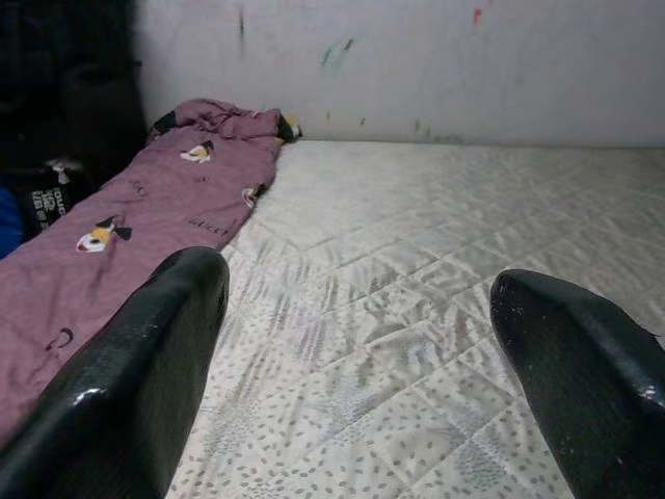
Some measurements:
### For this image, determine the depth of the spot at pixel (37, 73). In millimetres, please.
about 1030 millimetres

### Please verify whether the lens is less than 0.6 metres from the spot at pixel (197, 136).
no

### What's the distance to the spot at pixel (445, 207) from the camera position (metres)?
about 0.984 metres

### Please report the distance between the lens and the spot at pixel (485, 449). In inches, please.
about 18.5 inches

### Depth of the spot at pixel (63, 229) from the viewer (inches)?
about 35.0 inches

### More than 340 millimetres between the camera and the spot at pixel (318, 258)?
yes

